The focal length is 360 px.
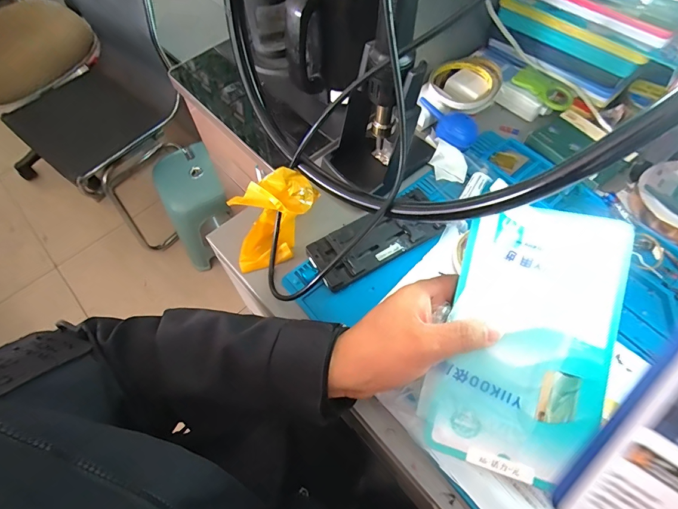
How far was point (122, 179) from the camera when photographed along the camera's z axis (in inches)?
54.68

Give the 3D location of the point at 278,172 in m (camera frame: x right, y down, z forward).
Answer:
(-0.062, -0.082, 0.370)

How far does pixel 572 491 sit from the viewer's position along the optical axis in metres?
0.187

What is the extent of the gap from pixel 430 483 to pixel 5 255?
150.3 cm

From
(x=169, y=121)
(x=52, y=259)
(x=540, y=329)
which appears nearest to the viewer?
(x=540, y=329)

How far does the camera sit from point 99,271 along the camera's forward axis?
1.214 meters

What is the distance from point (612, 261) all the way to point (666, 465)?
0.404 ft

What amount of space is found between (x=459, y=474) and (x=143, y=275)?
1269mm

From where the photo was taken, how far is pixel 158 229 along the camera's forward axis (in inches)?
51.00

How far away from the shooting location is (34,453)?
173mm

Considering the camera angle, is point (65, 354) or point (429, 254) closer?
point (65, 354)

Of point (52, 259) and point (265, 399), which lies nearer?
point (265, 399)

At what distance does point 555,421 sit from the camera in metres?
0.239

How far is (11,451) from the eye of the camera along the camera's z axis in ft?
0.553

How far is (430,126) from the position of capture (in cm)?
50.5

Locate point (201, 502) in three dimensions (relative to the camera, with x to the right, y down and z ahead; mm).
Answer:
(-91, 163, 227)

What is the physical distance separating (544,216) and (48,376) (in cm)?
37.5

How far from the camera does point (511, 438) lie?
0.242m

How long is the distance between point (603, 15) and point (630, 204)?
0.680 feet

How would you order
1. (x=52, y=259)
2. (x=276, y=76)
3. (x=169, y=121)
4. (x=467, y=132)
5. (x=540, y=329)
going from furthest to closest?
(x=52, y=259)
(x=169, y=121)
(x=276, y=76)
(x=467, y=132)
(x=540, y=329)

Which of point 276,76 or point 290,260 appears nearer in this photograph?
point 290,260

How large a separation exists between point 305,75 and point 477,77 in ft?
0.785

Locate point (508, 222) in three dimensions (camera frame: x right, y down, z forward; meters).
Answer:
(0.124, -0.022, 0.277)
